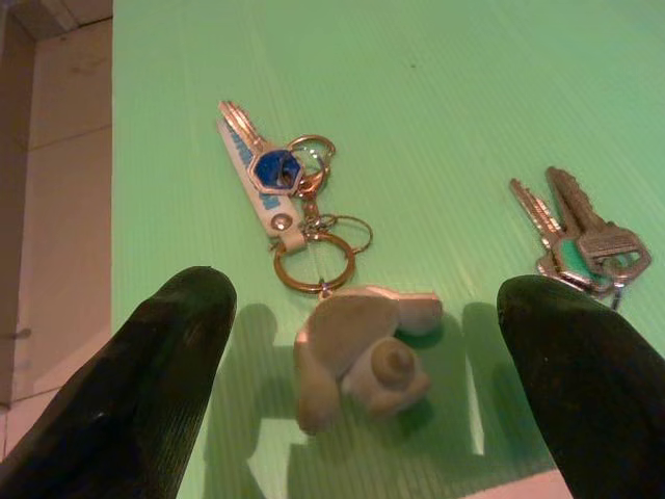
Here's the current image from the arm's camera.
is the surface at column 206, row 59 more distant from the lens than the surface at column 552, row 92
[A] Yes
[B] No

A

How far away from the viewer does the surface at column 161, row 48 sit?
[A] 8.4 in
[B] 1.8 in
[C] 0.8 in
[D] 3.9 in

A

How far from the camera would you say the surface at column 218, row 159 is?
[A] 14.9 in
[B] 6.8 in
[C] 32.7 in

B

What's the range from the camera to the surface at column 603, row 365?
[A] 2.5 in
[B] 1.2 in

A

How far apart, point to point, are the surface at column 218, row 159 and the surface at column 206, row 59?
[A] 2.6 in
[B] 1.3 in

A

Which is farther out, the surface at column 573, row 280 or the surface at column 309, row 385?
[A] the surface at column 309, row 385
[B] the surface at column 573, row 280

B

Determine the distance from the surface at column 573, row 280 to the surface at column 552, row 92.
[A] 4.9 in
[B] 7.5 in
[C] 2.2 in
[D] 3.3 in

D

